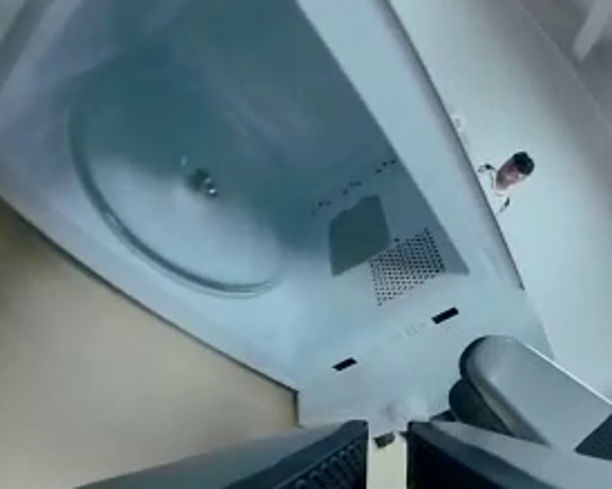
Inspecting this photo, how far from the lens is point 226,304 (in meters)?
0.28

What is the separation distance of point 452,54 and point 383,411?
324.6 centimetres

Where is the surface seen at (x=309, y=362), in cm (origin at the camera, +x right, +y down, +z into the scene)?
(0.1, 10.6, 29.6)

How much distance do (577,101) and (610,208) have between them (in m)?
0.97

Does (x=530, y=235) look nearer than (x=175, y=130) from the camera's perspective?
No

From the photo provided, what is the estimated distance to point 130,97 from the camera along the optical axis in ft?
1.00

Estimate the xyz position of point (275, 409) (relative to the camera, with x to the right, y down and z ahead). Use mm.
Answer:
(-34, 160, 313)

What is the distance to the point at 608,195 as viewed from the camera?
6.734ft

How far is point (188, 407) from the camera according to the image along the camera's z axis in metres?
0.25

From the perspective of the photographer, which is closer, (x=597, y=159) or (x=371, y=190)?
(x=371, y=190)

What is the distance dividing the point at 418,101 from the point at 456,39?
3309mm

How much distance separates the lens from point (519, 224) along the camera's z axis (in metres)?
2.42

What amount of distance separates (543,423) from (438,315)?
0.561 feet

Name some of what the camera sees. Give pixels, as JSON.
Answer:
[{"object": "round clear turntable plate", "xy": [182, 186]}]

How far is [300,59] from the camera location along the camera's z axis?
368 mm

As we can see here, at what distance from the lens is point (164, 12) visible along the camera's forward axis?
31.7 cm

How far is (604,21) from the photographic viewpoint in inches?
61.84
